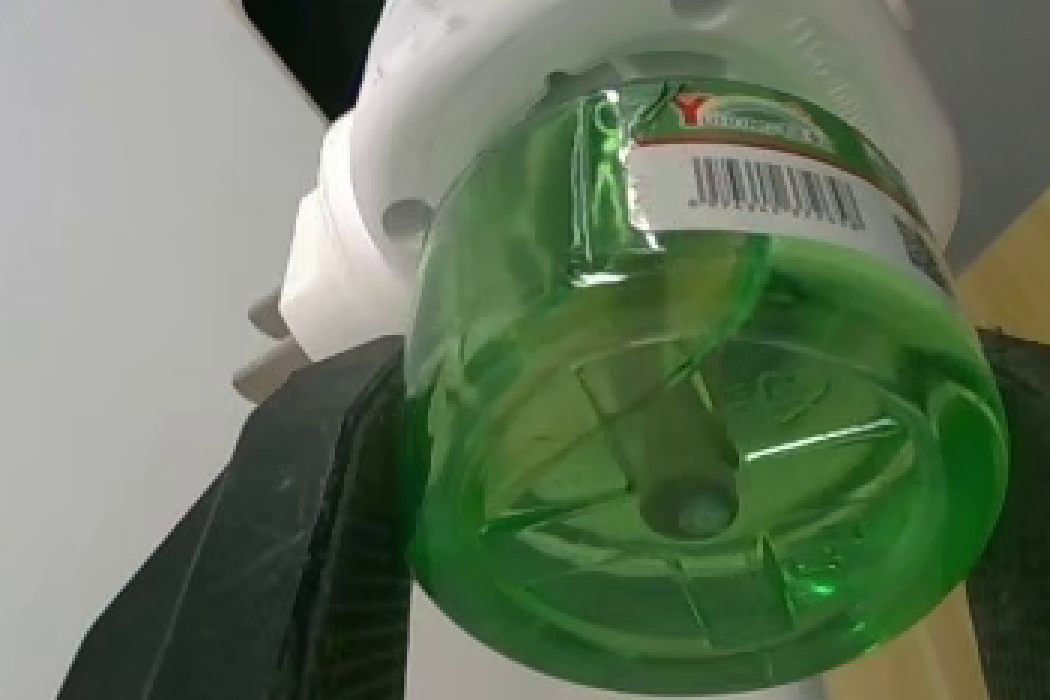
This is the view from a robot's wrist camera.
Edge to edge, the green liquid bottle spans 4.0 cm.
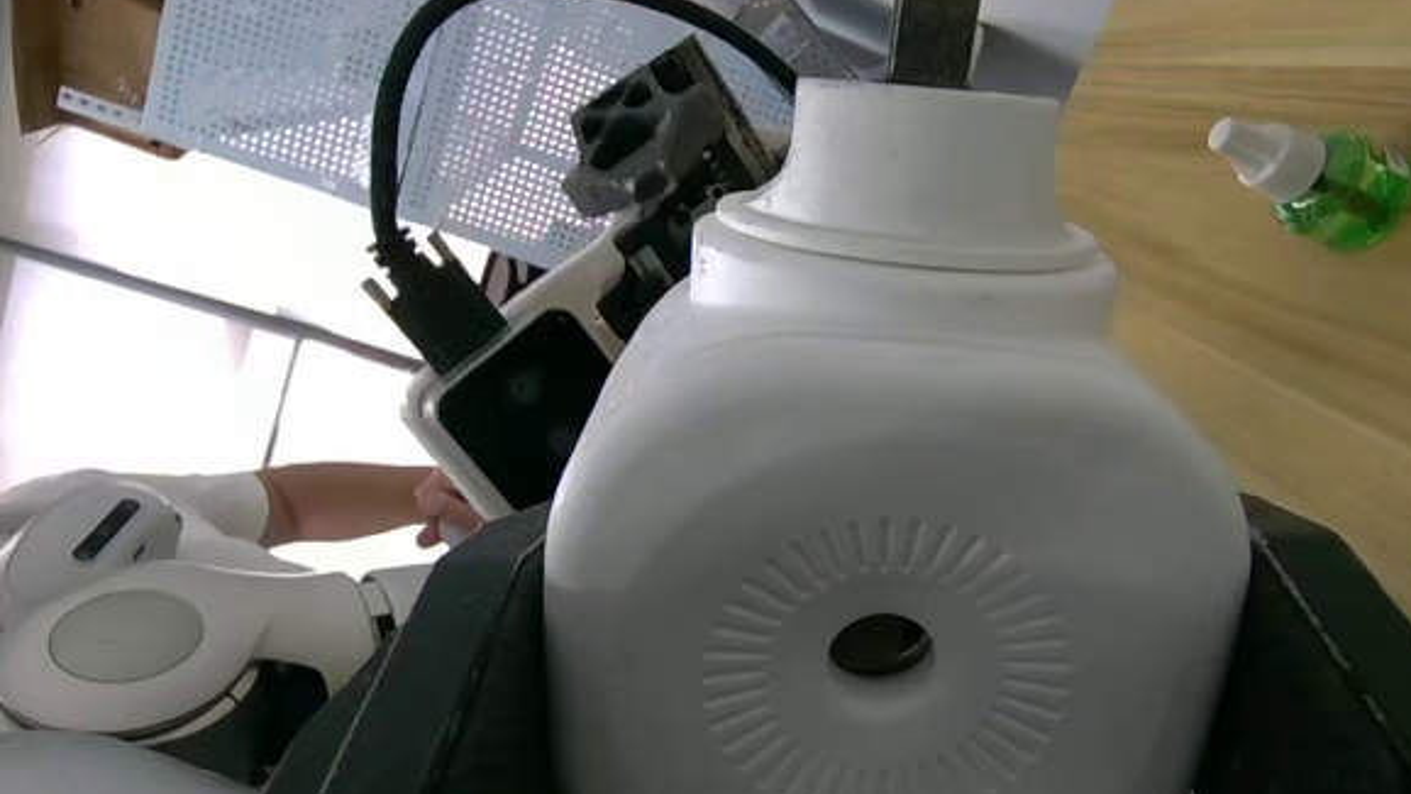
Edge to edge, the green bottle spans 3.8 cm.
